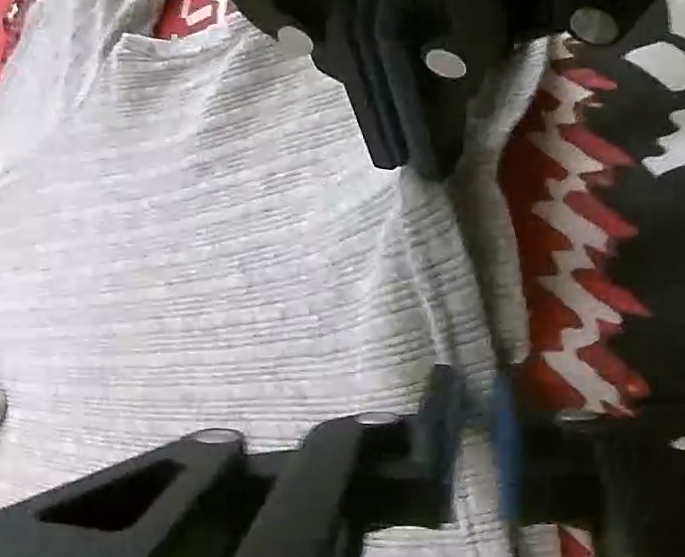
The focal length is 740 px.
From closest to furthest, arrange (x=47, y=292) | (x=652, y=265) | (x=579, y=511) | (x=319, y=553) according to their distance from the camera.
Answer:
(x=319, y=553)
(x=579, y=511)
(x=652, y=265)
(x=47, y=292)

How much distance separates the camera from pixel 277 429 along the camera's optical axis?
0.235 meters

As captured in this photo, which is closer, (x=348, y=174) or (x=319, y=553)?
(x=319, y=553)

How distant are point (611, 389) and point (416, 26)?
97 mm

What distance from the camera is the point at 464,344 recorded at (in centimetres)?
17.8

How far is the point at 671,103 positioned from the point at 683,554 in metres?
0.131

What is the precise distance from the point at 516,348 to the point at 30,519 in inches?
5.02

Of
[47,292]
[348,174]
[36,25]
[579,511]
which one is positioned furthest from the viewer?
[36,25]

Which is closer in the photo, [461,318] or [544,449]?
[544,449]

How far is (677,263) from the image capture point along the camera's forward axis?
15.8 centimetres

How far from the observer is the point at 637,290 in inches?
6.41

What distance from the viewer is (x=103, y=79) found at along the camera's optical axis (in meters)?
0.341

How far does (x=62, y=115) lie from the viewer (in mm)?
360

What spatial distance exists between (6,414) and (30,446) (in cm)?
3.1

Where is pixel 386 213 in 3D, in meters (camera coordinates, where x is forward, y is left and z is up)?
(0.214, -0.013, 0.019)

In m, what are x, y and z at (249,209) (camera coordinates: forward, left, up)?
(0.263, 0.034, 0.024)

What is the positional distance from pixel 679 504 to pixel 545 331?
0.104 meters

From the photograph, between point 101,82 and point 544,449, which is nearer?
point 544,449

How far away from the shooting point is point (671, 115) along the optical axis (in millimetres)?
163

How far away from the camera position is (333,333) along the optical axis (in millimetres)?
227

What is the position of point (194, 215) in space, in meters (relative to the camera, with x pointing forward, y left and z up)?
(0.280, 0.058, 0.023)

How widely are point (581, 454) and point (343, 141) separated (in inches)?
6.39

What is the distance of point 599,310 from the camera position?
16.8 cm
